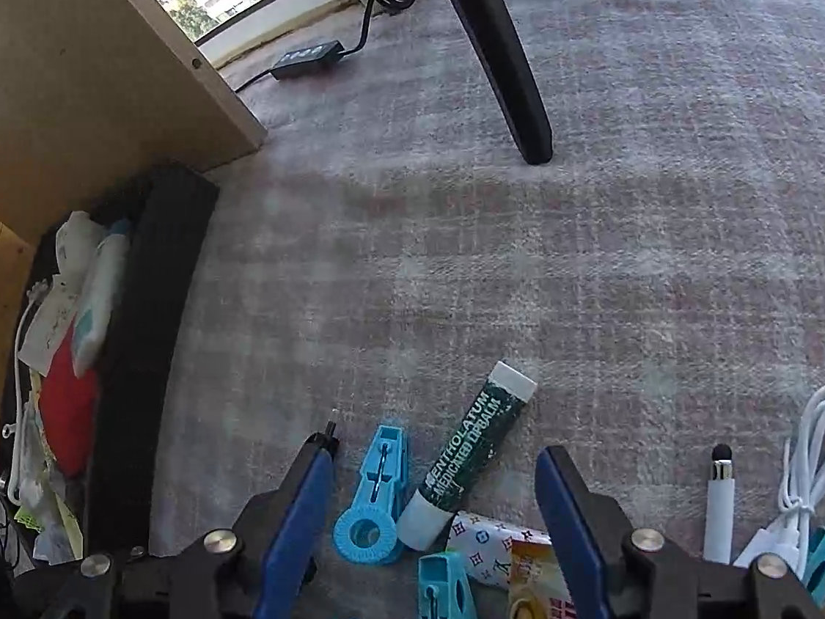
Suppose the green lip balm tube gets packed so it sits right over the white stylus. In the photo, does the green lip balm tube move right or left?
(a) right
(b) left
a
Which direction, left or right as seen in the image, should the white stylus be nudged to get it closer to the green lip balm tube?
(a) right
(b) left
b
